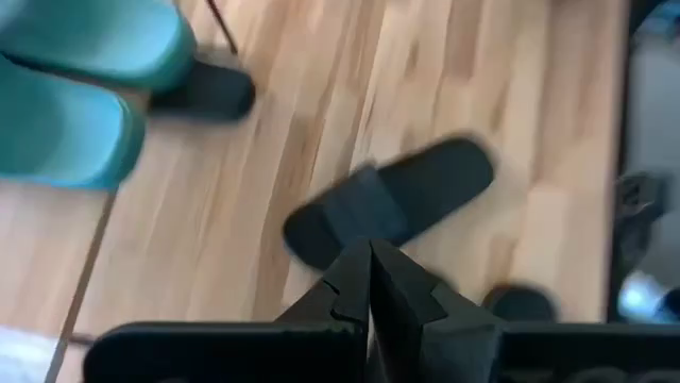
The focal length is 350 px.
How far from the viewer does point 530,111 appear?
1.432ft

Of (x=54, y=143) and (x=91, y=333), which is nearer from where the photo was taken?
(x=54, y=143)

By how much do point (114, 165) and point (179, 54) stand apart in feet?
0.330

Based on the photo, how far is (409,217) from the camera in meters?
0.385

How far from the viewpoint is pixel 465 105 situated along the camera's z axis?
0.441 meters

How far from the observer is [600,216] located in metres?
0.407

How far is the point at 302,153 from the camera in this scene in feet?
1.420

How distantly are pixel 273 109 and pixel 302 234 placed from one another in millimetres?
169

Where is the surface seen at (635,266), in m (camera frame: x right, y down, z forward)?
(0.333, 0.081, 0.386)

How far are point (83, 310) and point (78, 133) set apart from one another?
0.260m

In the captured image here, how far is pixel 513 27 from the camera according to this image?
1.513 feet

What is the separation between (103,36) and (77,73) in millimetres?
37

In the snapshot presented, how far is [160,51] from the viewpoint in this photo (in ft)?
0.889

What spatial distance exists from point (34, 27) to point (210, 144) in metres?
0.194

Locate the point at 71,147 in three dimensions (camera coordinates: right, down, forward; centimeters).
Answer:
(-20.1, -3.6, 25.2)

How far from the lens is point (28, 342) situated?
39.8 cm

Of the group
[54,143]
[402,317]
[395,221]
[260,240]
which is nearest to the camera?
[402,317]

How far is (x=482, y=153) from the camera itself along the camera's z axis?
397 millimetres

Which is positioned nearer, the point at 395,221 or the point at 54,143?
the point at 54,143

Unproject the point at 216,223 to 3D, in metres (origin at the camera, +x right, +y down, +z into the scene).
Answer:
(-0.154, 0.035, 0.419)

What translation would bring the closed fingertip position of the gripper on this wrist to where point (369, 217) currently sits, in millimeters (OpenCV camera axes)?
(18, 5, 262)

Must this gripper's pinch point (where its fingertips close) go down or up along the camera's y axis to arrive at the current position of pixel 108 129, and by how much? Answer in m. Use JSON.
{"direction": "up", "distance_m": 0.068}

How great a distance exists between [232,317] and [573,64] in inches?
21.09

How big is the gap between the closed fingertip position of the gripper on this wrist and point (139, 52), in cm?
27.1

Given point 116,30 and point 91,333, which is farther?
point 91,333

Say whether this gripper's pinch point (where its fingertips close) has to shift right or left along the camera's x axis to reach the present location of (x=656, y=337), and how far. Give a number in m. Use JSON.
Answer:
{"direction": "right", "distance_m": 0.022}

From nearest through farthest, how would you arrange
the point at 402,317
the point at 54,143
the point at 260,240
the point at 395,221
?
the point at 402,317
the point at 54,143
the point at 395,221
the point at 260,240
